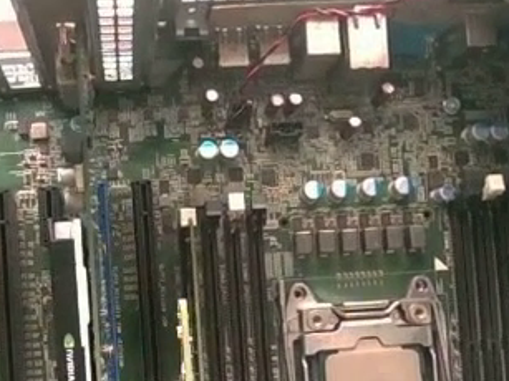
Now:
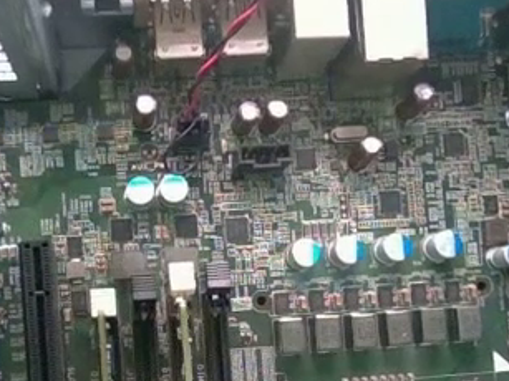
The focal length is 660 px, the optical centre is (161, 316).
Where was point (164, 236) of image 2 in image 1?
[222, 180]
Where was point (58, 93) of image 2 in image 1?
[152, 88]
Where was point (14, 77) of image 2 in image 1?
[130, 77]
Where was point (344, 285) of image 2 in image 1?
[337, 213]
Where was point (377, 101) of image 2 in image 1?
[359, 94]
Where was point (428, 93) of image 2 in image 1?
[391, 89]
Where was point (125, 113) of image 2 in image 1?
[196, 101]
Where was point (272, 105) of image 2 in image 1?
[292, 96]
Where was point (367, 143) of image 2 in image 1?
[352, 120]
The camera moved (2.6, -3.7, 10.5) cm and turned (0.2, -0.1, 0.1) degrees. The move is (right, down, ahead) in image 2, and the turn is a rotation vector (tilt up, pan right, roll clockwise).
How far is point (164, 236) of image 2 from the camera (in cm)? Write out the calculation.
Match in image 1: (222, 180)
Lens distortion: small
Corrected for the turn = (222, 180) rotated by (-0.2, 0.1, -0.1) degrees = (223, 182)
Disparity in x = 223 − 164 = 59 px
Pixels from centre = 223 − 161 = 62 px
Depth = (focal length × move right − pixels from centre × move ahead) ÷ disparity = (660 × 2.6 − 62 × 10.5) ÷ 59 = (1716 − 651) ÷ 59 = 1065 ÷ 59 = 18.1 cm
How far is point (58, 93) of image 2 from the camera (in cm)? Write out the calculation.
Match in image 1: (152, 88)
Lens distortion: small
Corrected for the turn = (152, 88) rotated by (-0.2, 0.1, -0.1) degrees = (153, 91)
Disparity in x = 153 − 58 = 95 px
Pixels from centre = 153 − 161 = -8 px
Depth = (focal length × move right − pixels from centre × move ahead) ÷ disparity = (660 × 2.6 − (-8) × 10.5) ÷ 95 = (1716 − (-84)) ÷ 95 = 1800 ÷ 95 = 18.9 cm
